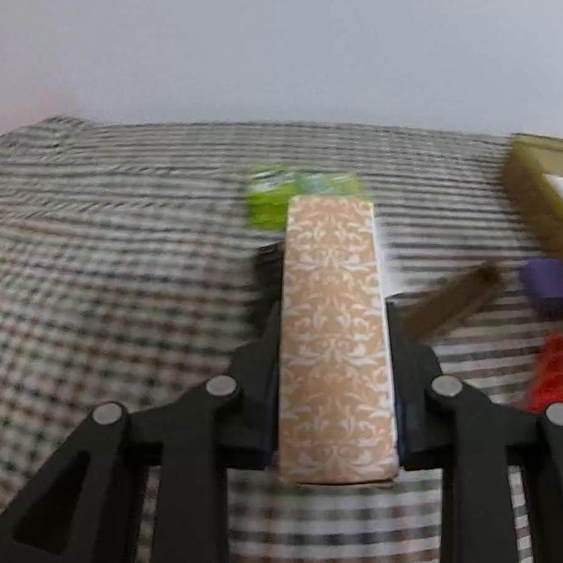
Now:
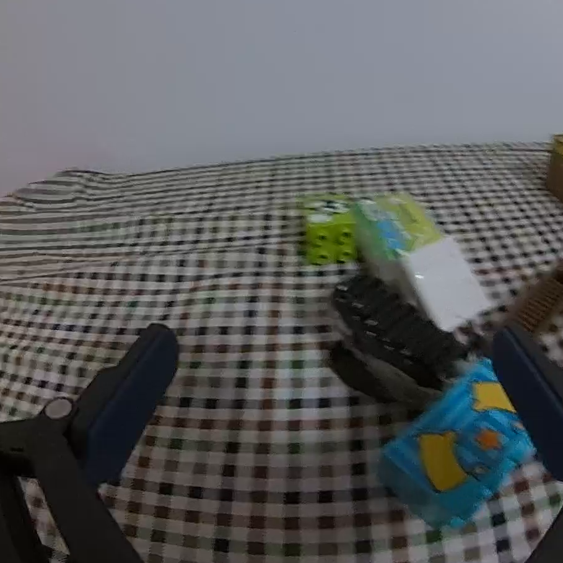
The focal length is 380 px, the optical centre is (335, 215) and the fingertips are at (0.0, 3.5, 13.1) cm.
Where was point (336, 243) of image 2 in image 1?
[279, 211]
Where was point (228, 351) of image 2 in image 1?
[163, 298]
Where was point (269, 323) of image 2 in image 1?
[204, 278]
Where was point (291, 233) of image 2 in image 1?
[243, 196]
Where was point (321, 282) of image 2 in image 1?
[258, 246]
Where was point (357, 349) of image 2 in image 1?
[268, 309]
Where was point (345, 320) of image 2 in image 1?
[262, 281]
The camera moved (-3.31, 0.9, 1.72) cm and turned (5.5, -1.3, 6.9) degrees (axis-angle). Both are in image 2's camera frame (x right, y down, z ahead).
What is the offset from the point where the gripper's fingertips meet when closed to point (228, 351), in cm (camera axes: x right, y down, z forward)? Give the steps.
In image 1: (163, 298)
Lens distortion: too large to triangulate
Depth ~ 18.3 cm
Right of the camera ~ -5.6 cm
Down from the camera ~ 7.1 cm
Offset = (right, down, depth) - fingertips = (-5.6, 7.1, 18.3) - (0.0, 3.5, 13.1) = (-5.6, 3.6, 5.2) cm
Between the fingers? no
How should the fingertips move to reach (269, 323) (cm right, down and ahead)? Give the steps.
In image 1: (204, 278)
Lens distortion: too large to triangulate
Depth ~ 19.9 cm
Right of the camera ~ -3.6 cm
Down from the camera ~ 5.9 cm
Offset = (right, down, depth) - fingertips = (-3.6, 5.9, 19.9) - (0.0, 3.5, 13.1) = (-3.6, 2.4, 6.8) cm
Between the fingers? no
